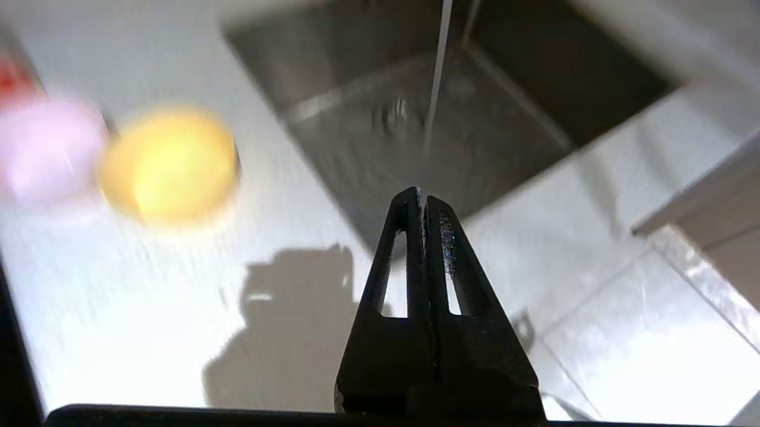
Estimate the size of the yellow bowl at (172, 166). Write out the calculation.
Physical span ≈ 13.3 cm
Endpoints: (99, 172), (236, 161)
Span in pixels = sqrt((236 - 99)^2 + (172 - 161)^2) = 137 px
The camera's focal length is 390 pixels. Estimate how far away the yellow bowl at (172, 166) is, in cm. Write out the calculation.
Depth = focal length * physical span / span in pixels = 390 * 13.3 / 137 = 37.9 cm
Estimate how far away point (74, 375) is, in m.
0.312
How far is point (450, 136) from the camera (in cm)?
71.0
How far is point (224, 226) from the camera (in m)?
0.377
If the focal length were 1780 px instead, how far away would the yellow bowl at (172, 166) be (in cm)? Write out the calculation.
Depth = focal length * physical span / span in pixels = 1780 * 13.3 / 137 = 172.8 cm
